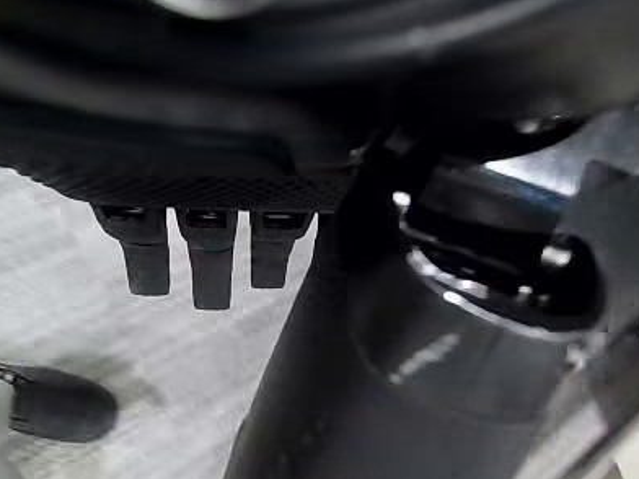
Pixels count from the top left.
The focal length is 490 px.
(1) Tell me how far into the scene the point at (x=62, y=188) sits, measured from the camera. (in cm)
Solution: It's roughly 8.0 centimetres from the lens.
(2) I'm trying to tell which is farther from the camera, the point at (x=61, y=294) or the point at (x=178, y=158).
Solution: The point at (x=61, y=294) lies farther out.
(3) How far into the scene is the point at (x=127, y=142), counting from the camera, in cm?
Solution: 6.0 centimetres from the camera.
